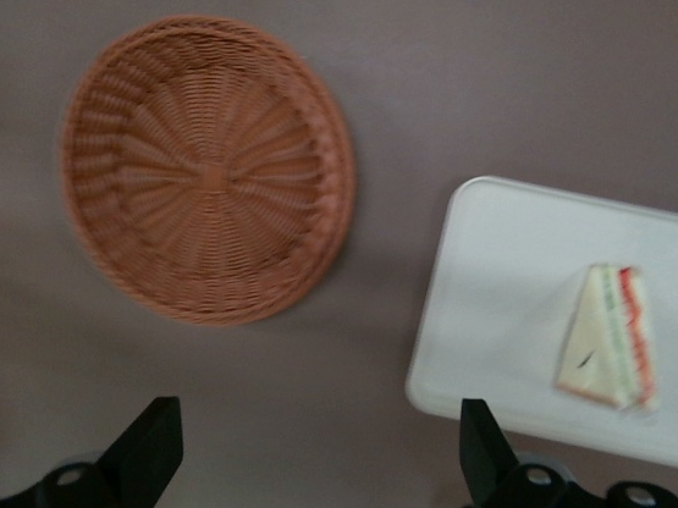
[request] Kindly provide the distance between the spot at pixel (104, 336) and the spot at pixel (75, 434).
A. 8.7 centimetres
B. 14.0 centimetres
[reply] B. 14.0 centimetres
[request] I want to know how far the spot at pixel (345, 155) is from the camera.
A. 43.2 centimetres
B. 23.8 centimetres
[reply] A. 43.2 centimetres
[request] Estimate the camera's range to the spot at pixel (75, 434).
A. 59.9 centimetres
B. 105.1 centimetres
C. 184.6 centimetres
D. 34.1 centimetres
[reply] A. 59.9 centimetres
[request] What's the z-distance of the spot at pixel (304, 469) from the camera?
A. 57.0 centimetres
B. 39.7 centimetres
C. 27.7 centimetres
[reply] A. 57.0 centimetres
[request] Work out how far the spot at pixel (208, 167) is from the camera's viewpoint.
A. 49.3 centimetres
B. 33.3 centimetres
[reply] A. 49.3 centimetres
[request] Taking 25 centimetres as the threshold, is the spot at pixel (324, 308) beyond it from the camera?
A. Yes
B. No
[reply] A. Yes
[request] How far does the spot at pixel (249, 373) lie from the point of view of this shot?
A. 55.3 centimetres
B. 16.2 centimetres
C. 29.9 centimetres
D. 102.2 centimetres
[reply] A. 55.3 centimetres
